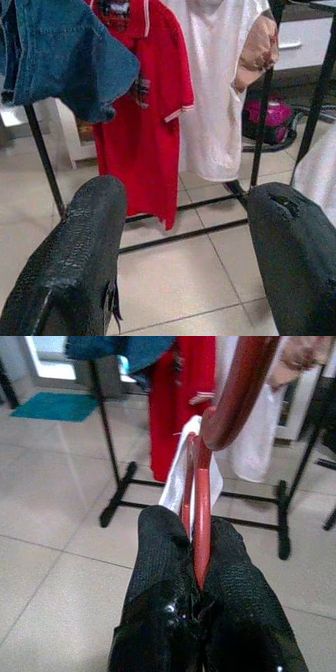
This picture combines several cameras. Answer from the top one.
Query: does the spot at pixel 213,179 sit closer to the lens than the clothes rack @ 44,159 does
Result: no
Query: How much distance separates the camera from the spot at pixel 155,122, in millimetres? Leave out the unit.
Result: 838
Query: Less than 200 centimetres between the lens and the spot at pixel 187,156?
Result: yes
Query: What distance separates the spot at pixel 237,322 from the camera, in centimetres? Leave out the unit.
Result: 88.9
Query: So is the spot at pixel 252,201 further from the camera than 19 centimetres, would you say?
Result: no
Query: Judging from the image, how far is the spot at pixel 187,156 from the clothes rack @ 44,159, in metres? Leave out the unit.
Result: 0.437
